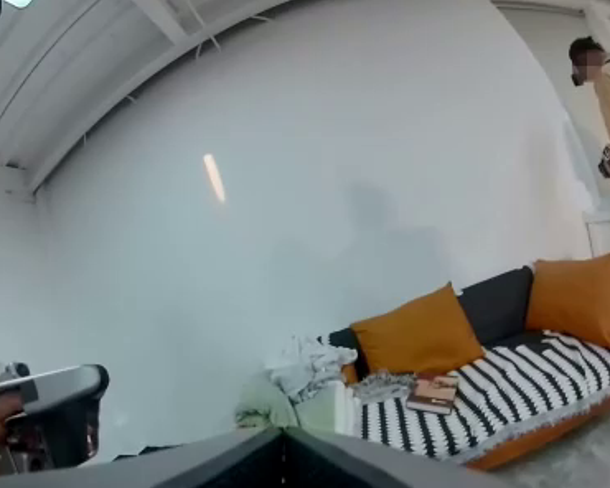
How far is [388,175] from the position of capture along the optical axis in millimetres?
1227

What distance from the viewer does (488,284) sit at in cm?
108.1

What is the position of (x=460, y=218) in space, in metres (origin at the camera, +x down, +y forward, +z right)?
(-0.153, 1.160, 0.759)

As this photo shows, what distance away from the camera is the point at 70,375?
0.135 metres

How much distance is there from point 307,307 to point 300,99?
1099 millimetres

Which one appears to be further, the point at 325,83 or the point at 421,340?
the point at 325,83

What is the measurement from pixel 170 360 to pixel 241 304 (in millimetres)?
617

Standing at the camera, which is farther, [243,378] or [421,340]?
[243,378]

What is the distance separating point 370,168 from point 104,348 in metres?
2.054

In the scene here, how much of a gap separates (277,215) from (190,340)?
0.865 m

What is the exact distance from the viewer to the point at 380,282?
118.1cm

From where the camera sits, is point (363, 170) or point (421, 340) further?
point (363, 170)

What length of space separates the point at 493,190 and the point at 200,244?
1560 mm

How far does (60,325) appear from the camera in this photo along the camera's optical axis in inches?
56.72

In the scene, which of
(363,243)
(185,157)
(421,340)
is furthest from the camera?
(185,157)

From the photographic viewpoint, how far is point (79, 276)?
1.450m

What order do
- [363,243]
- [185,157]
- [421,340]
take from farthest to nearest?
[185,157] > [363,243] > [421,340]

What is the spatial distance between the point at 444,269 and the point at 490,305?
0.918 ft

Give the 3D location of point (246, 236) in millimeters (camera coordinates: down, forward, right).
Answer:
(-44, 1291, -301)

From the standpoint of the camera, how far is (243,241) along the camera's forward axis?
1.290m

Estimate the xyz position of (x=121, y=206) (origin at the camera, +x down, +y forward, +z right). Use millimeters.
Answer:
(-299, 1433, -1181)

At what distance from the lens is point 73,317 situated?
1434mm

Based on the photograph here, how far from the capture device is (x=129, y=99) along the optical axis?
1.509 m
